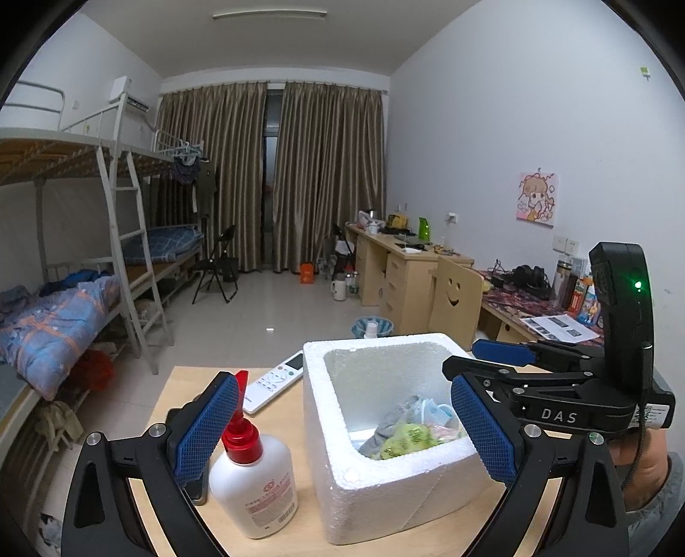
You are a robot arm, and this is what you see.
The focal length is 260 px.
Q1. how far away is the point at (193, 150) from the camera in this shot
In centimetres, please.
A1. 211 centimetres

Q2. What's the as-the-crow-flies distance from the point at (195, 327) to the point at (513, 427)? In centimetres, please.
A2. 232 centimetres

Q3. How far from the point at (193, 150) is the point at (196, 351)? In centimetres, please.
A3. 205 centimetres

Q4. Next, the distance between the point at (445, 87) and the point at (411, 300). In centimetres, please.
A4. 202 centimetres

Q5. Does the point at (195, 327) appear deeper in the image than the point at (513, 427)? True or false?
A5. true

